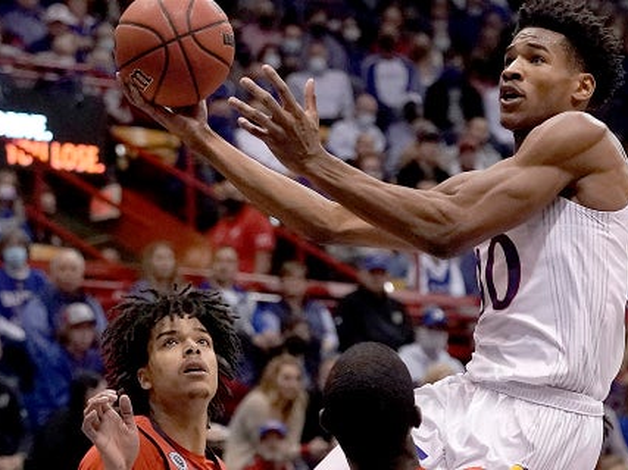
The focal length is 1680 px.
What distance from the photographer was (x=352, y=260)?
13.0 meters

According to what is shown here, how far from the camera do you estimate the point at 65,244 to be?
39.5 ft

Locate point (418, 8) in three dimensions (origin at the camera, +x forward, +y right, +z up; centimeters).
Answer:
(1811, 112, 245)

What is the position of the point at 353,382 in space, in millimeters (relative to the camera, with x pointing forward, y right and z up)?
(3176, 75, -279)

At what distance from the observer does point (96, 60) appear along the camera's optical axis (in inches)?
523

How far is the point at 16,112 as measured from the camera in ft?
37.7

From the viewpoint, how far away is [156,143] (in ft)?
44.7

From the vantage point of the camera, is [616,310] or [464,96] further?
[464,96]

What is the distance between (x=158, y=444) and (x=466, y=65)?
40.3ft

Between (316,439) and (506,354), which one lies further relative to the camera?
(316,439)

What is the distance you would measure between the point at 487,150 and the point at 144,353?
33.3 feet

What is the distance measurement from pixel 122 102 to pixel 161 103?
900 centimetres

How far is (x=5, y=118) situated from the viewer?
1149cm

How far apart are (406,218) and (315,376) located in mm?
6327

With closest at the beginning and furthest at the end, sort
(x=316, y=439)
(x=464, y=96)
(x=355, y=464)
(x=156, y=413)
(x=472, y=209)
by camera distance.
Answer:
(x=355, y=464) < (x=472, y=209) < (x=156, y=413) < (x=316, y=439) < (x=464, y=96)

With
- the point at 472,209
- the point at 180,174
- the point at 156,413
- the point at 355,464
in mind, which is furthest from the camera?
the point at 180,174

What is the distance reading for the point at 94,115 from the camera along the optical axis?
11.5m

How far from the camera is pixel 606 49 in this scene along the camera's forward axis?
15.1 ft

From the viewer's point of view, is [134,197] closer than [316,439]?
No

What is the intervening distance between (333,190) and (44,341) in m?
5.80

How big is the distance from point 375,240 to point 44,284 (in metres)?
5.78

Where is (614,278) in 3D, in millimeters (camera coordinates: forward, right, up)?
(4384, 783, -113)

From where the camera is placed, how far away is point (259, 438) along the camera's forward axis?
366 inches
